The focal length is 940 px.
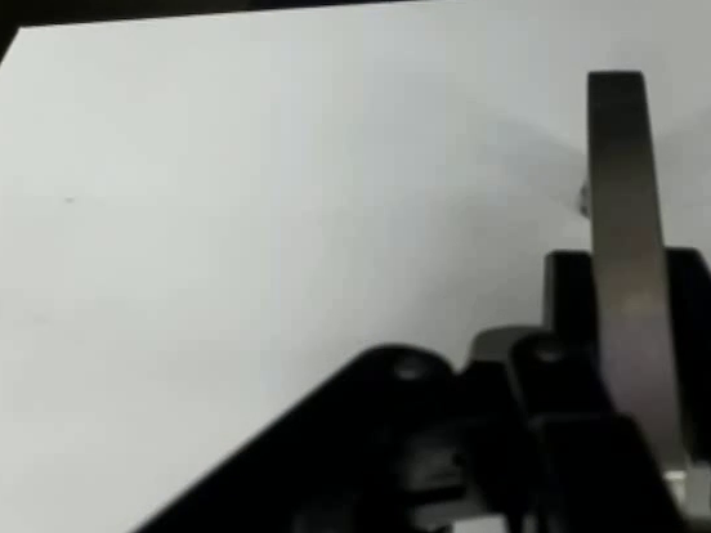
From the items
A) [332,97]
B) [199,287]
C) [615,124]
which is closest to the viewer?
[615,124]

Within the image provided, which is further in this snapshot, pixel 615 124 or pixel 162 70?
pixel 162 70

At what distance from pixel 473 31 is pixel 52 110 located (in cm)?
11.4

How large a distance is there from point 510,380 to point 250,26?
17.4 centimetres

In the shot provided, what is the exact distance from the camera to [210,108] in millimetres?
248

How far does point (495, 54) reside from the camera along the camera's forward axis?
9.55 inches

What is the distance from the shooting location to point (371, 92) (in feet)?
0.793

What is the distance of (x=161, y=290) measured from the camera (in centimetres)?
20.9

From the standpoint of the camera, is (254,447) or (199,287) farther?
(199,287)

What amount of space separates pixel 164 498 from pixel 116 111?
0.118 meters

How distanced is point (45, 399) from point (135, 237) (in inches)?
1.71

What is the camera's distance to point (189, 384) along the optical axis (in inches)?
7.50

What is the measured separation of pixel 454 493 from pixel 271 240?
0.102 m

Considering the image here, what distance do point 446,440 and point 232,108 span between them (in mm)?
152

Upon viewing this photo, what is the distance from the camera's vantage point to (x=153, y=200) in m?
0.229

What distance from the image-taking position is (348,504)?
0.325ft

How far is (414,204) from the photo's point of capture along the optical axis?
0.212 metres

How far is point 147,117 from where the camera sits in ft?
0.822

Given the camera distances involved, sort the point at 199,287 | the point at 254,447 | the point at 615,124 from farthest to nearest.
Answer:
the point at 199,287 → the point at 615,124 → the point at 254,447

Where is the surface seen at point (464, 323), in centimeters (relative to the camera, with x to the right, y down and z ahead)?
(2.2, 1.1, 18.8)

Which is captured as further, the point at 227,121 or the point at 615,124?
the point at 227,121

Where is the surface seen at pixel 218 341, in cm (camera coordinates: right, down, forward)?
(-2.7, 1.5, 19.7)

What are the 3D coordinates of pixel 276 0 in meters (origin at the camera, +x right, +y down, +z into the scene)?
(-0.042, -0.144, 0.509)
